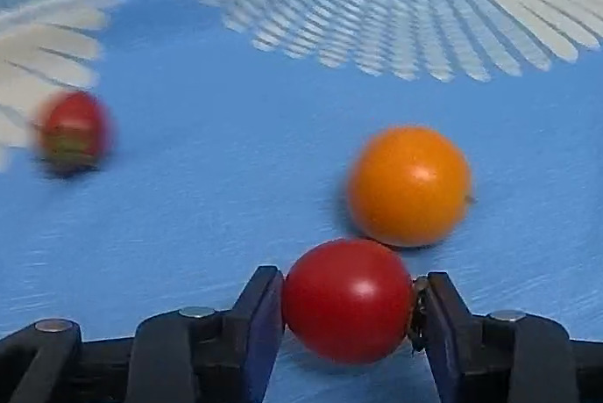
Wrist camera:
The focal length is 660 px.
### To get the smooth round red fruit located at (348, 298) to the orange located at (411, 183), which way does it have to go in the frame: down or up?
Up

### Would a 0.02 meters gap between the fingers be too small for the orange located at (411, 183)? True or false?
True

### Does the orange located at (411, 183) have to move left or right to be centred horizontally in the picture?
Left

